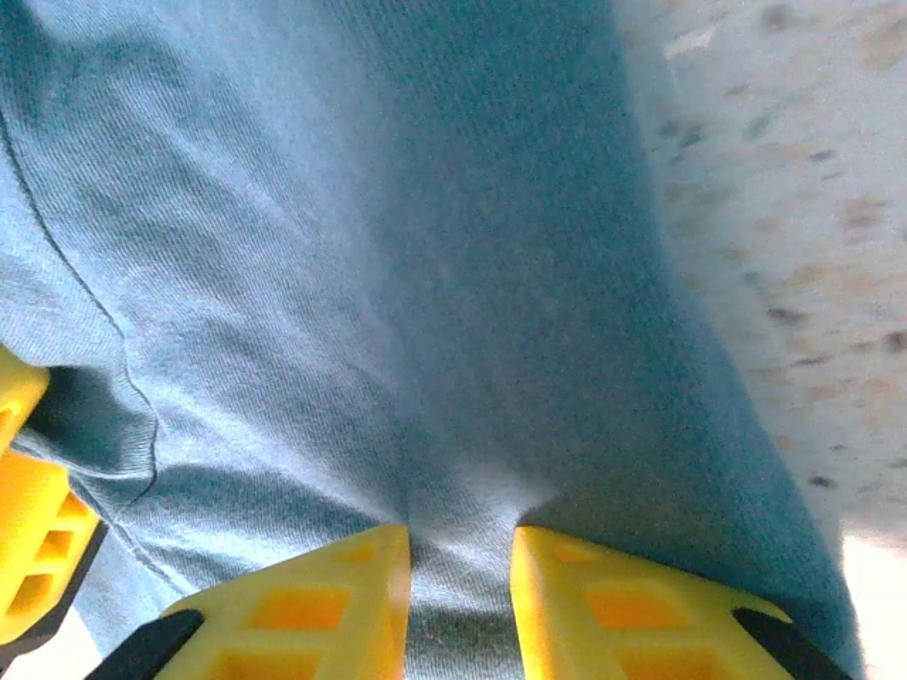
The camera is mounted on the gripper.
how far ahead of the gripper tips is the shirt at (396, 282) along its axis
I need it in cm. 1.3 cm
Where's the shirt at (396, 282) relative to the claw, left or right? Left
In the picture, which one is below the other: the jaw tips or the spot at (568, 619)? The spot at (568, 619)
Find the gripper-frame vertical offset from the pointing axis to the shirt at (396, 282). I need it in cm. 4.3 cm up
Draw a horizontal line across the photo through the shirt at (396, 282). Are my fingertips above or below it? Below
